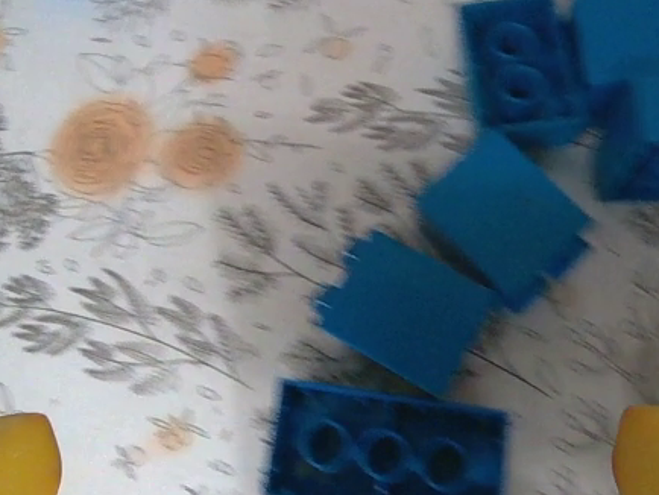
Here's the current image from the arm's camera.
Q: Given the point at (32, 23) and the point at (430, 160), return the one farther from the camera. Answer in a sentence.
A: The farther one is the point at (32, 23).
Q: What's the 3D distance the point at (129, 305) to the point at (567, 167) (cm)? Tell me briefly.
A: Around 15.6 cm.
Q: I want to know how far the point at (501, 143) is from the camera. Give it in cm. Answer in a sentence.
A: The depth is 16.7 cm.
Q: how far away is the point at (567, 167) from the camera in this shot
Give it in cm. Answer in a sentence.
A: That's 19.5 cm.
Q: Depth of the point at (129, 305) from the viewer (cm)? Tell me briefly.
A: Roughly 20.8 cm.
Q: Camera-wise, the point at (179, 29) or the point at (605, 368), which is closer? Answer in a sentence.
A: The point at (605, 368) is the nearer one.
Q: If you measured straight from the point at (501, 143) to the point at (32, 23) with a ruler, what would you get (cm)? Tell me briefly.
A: Around 20.5 cm.
